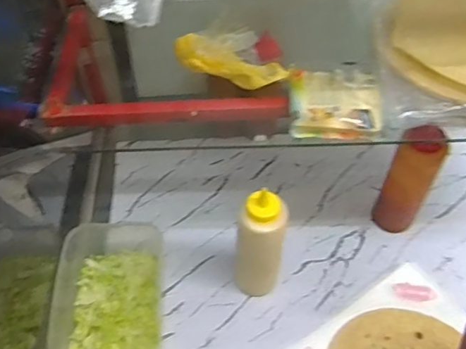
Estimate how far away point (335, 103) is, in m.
0.52
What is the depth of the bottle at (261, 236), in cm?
62.7
